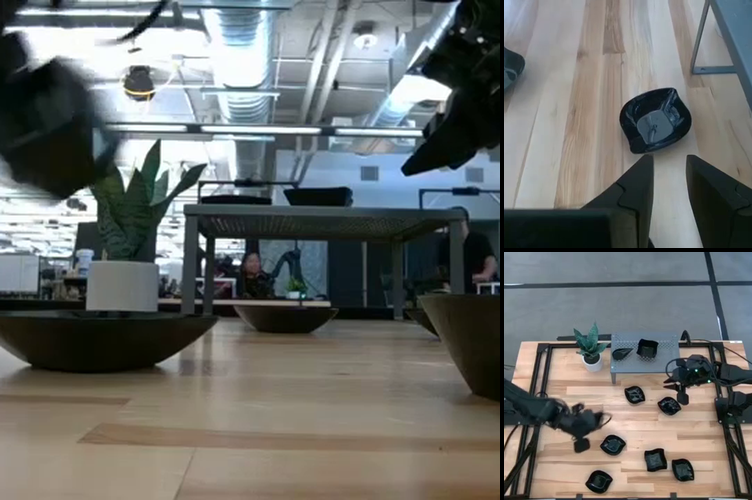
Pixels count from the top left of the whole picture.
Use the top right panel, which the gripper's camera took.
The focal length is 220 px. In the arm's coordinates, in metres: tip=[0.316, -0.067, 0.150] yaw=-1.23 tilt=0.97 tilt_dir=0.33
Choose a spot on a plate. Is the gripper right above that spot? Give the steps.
Plate: at (656, 127)
Going straight down, the gripper lands at: (656, 227)
Gap right in the picture: about 0.000 m
Gap up in the picture: about 0.120 m
Picture right, in the arm's axes = (cos(yaw), sin(yaw)) = (cos(-1.23), sin(-1.23)) = (0.334, -0.942)
Picture up, in the arm's axes = (-sin(yaw), cos(yaw)) = (0.942, 0.334)
Move = gap right * picture right + gap up * picture up = 0.000 * (0.334, -0.942) + 0.120 * (0.942, 0.334) = (0.113, 0.040) m
Target = tip + move = (0.316, -0.067) + (0.113, 0.040) = (0.429, -0.027) m
Distance to move = sqrt(0.113^2 + 0.040^2) = 0.120 m
Lined up (within 0.02 m)? 0.120 >= 0.02, so no
